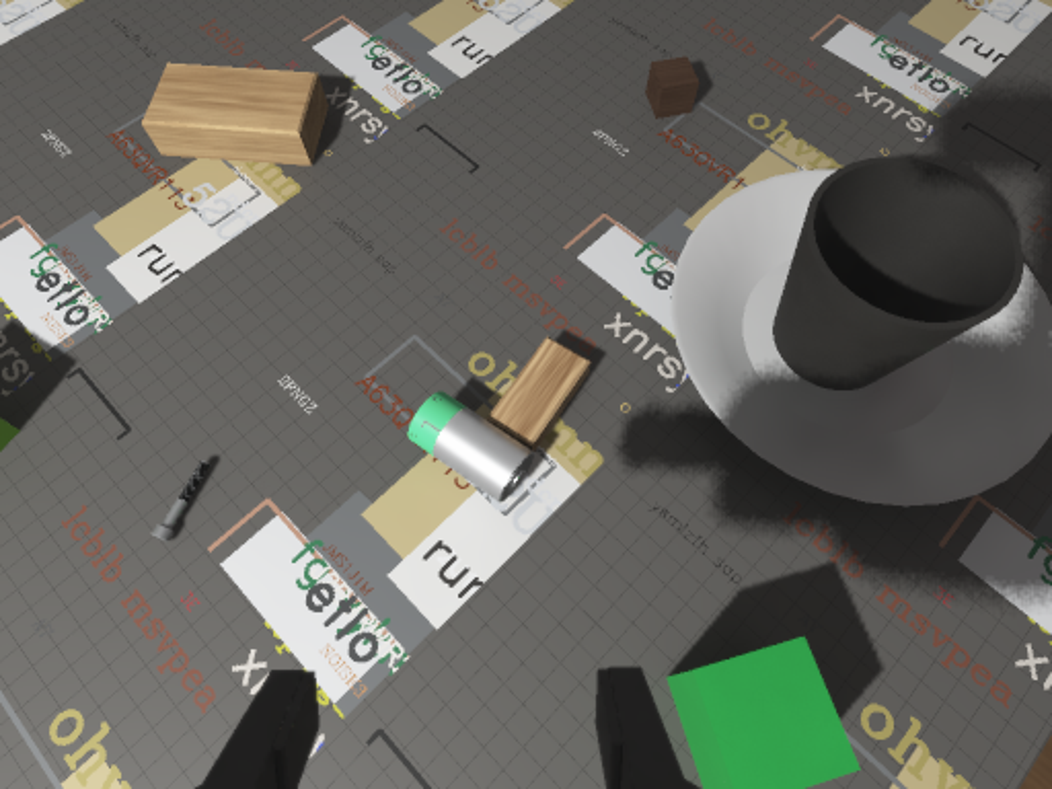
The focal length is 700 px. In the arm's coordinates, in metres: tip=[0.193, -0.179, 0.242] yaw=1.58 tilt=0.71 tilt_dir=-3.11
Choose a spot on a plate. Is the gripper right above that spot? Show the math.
Plate: at (874, 428)
Going straight down, the gripper lands at: (489, 705)
Offset right in the image ≈ 0.174 m
Offset up in the image ≈ 0.114 m
Image right, in the arm's axes = (cos(yaw), sin(yaw)) = (cos(1.58), sin(1.58)) = (-0.009, 1.000)
Image up, in the arm's axes = (-sin(yaw), cos(yaw)) = (-1.000, -0.009)
Move = offset right * image right + offset up * image up = 0.174 * (-0.009, 1.000) + 0.114 * (-1.000, -0.009) = (-0.116, 0.173) m
Target = tip + move = (0.193, -0.179) + (-0.116, 0.173) = (0.077, -0.006) m
Distance to move = sqrt((-0.116)^2 + 0.173^2) = 0.208 m
Lined up (within 0.02 m)? 0.208 >= 0.02, so no
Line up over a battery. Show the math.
Battery: at (471, 444)
Going straight down, the gripper lands at: (489, 705)
Offset right in the image ≈ -0.008 m
Offset up in the image ≈ 0.099 m
Image right, in the arm's axes = (cos(yaw), sin(yaw)) = (cos(1.58), sin(1.58)) = (-0.009, 1.000)
Image up, in the arm's axes = (-sin(yaw), cos(yaw)) = (-1.000, -0.009)
Move = offset right * image right + offset up * image up = -0.008 * (-0.009, 1.000) + 0.099 * (-1.000, -0.009) = (-0.099, -0.009) m
Target = tip + move = (0.193, -0.179) + (-0.099, -0.009) = (0.094, -0.188) m
Distance to move = sqrt((-0.099)^2 + (-0.009)^2) = 0.099 m
Lined up before the move (within 0.02 m)? 0.099 >= 0.02, so no
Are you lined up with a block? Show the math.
Block: at (763, 720)
Going straight down, the gripper lands at: (489, 705)
Offset right in the image ≈ 0.092 m
Offset up in the image ≈ -0.006 m
Image right, in the arm's axes = (cos(yaw), sin(yaw)) = (cos(1.58), sin(1.58)) = (-0.009, 1.000)
Image up, in the arm's axes = (-sin(yaw), cos(yaw)) = (-1.000, -0.009)
Move = offset right * image right + offset up * image up = 0.092 * (-0.009, 1.000) + (-0.006) * (-1.000, -0.009) = (0.005, 0.092) m
Target = tip + move = (0.193, -0.179) + (0.005, 0.092) = (0.198, -0.087) m
Distance to move = sqrt(0.005^2 + 0.092^2) = 0.092 m
Lined up (within 0.02 m)? 0.092 >= 0.02, so no
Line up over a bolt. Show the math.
Bolt: at (179, 504)
Going straight down, the gripper lands at: (489, 705)
Offset right in the image ≈ -0.134 m
Offset up in the image ≈ 0.080 m
Image right, in the arm's axes = (cos(yaw), sin(yaw)) = (cos(1.58), sin(1.58)) = (-0.009, 1.000)
Image up, in the arm's axes = (-sin(yaw), cos(yaw)) = (-1.000, -0.009)
Move = offset right * image right + offset up * image up = -0.134 * (-0.009, 1.000) + 0.080 * (-1.000, -0.009) = (-0.079, -0.135) m
Target = tip + move = (0.193, -0.179) + (-0.079, -0.135) = (0.114, -0.314) m
Distance to move = sqrt((-0.079)^2 + (-0.135)^2) = 0.156 m
Lined up before the move (within 0.02 m)? 0.156 >= 0.02, so no
